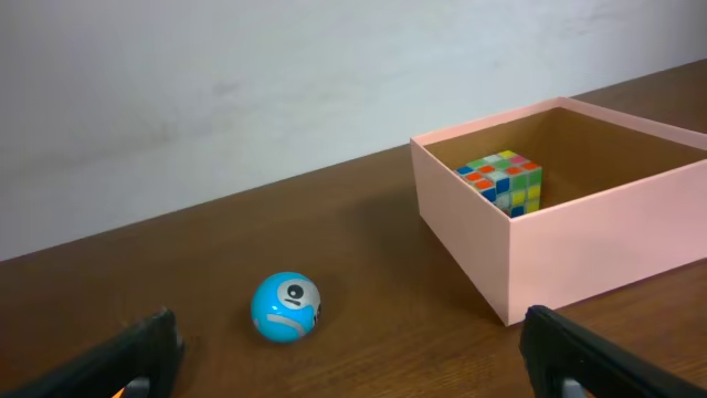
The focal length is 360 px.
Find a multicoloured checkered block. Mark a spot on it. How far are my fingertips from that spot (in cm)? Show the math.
Where the fingertips would meet: at (351, 327), depth ≈ 9.5 cm
Multicoloured checkered block: at (504, 176), depth ≈ 36.7 cm
Forward = object depth − fingertip depth = 36.7 − 9.5 = 27.2 cm
Right of the fingertips ≈ 15.4 cm
Down from the fingertips ≈ -5.8 cm
Total distance = √(forward² + right² + down²) = √(27.2² + 15.4² + (-5.8)²) = 31.8 cm
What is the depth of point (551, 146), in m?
0.426
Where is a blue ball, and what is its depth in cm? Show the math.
Position in the image: (285, 307)
Edges: (285, 272), (285, 342)
Size in pixels = 342 − 272 = 70 px
Physical size ≈ 5.6 cm
Distance from the camera = focal length × physical size ÷ size in pixels = 360 × 5.6 ÷ 70 = 28.8 cm
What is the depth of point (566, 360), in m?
0.077
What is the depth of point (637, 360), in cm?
6.4
